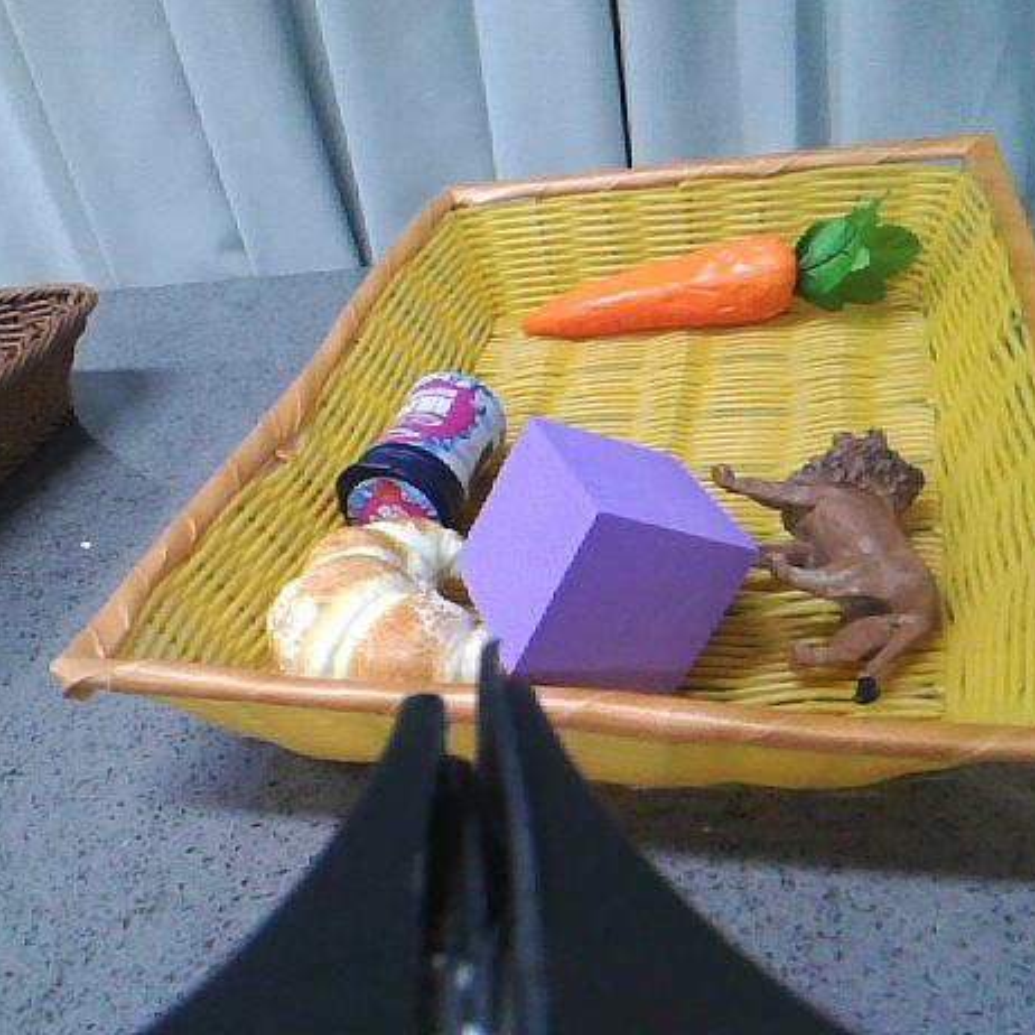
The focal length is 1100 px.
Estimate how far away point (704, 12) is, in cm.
64.4
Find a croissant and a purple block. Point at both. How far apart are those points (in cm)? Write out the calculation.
Croissant: at (364, 614), depth ≈ 33.9 cm
Purple block: at (603, 563), depth ≈ 31.2 cm
Difference in the image plane ≈ 7.2 cm
Depth difference = 33.9 - 31.2 = 2.7 cm
Distance = √(difference in the image plane² + depth difference²) = √(7.2² + 2.7²) = 7.7 cm
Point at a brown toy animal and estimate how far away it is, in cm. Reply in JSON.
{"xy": [852, 554], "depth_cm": 35.3}
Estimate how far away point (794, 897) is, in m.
0.293
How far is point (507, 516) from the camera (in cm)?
34.7
